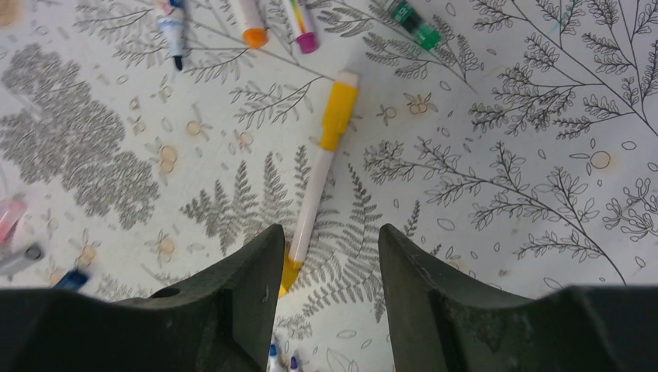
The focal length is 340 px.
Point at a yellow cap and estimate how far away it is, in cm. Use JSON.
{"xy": [344, 91], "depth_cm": 17.1}
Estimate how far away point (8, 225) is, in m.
0.231
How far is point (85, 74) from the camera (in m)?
0.205
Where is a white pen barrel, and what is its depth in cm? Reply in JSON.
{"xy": [325, 155], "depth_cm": 18.8}
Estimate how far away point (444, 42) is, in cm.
17.0
